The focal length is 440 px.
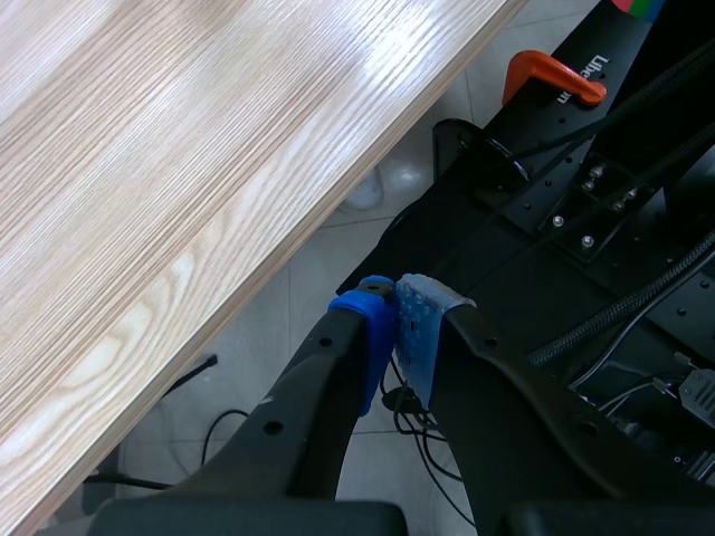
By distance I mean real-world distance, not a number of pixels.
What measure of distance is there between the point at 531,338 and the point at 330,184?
0.830ft

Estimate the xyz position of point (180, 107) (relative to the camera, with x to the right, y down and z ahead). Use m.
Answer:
(-0.099, -0.093, 0.237)

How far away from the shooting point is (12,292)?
23.0cm

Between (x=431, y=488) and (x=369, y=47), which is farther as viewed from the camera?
(x=431, y=488)

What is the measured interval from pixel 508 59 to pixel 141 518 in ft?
3.63

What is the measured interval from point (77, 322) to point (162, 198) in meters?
0.07

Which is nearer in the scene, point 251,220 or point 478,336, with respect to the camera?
point 478,336

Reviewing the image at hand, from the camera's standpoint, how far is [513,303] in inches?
15.24

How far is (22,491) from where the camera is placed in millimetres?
197

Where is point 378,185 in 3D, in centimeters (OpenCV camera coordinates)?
(3.7, -20.3, 97.4)

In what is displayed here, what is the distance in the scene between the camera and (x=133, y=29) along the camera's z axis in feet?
0.86

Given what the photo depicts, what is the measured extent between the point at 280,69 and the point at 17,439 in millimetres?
222

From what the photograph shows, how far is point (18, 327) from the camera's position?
0.22m

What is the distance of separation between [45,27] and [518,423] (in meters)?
0.37

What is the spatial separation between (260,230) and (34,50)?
0.22 metres

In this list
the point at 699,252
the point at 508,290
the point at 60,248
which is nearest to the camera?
the point at 60,248

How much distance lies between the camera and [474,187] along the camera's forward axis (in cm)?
42.2

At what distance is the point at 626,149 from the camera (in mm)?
323

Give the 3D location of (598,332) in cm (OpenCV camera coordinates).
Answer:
(18.4, 4.3, 33.9)

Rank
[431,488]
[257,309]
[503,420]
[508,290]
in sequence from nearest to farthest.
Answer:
[503,420] < [508,290] < [431,488] < [257,309]

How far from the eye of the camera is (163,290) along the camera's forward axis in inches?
8.21

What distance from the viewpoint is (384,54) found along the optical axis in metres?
0.21

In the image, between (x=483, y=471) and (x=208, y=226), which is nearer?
(x=483, y=471)
